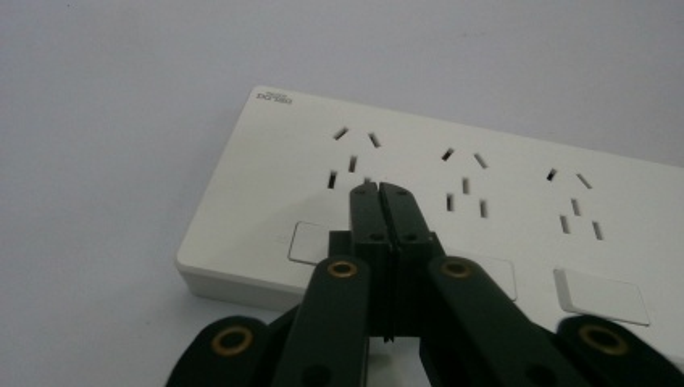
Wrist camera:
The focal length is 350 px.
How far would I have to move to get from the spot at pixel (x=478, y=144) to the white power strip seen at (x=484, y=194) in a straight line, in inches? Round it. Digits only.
1
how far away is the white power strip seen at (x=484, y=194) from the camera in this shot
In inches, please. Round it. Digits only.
5
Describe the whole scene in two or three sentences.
A white power strip with several sockets and rectangular switches lies on a plain, pale surface. A dark gripper with brass-coloured rings at its joints reaches in from the bottom of the view, with its fingers closed together in front of the strip.
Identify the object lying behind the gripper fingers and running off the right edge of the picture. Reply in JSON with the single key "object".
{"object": "power strip"}
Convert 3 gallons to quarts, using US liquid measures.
3 US gallons is equal to 12 US quarts.
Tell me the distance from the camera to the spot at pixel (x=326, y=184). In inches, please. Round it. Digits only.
5
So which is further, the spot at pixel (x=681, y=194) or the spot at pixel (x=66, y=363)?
spot at pixel (x=681, y=194)
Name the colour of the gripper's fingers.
Black
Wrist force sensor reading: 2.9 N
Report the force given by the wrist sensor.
2.9 N
